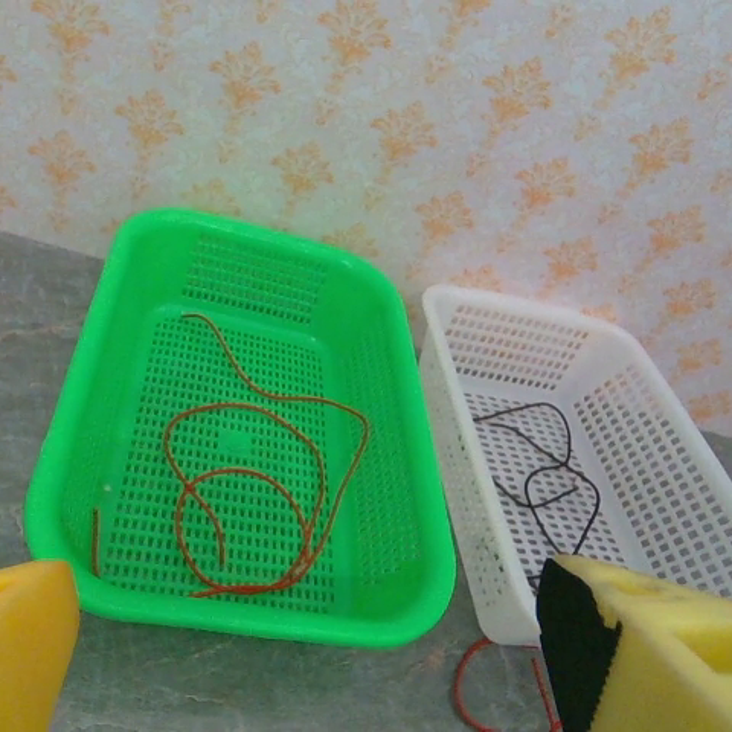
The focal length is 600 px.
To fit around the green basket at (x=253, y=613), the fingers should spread two hundred sixty-six millimetres.
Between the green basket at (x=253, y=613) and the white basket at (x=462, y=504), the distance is two hundred thirty-one millimetres.
